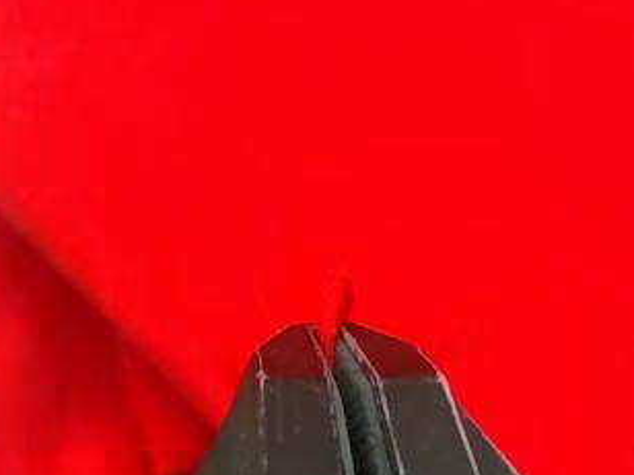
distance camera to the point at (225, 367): 3.8 in.
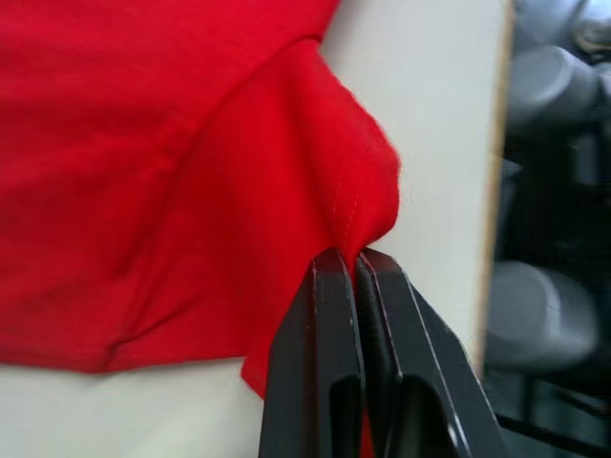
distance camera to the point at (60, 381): 4.6 in.
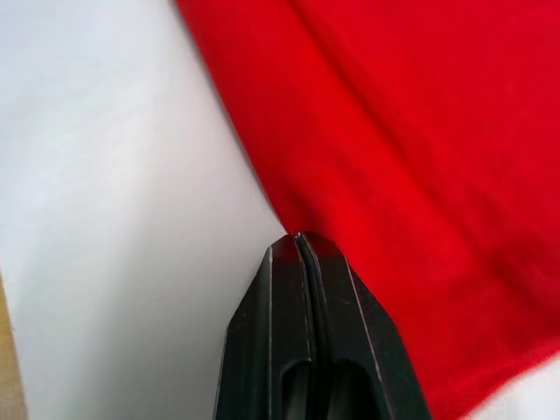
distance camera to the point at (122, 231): 3.9 in.
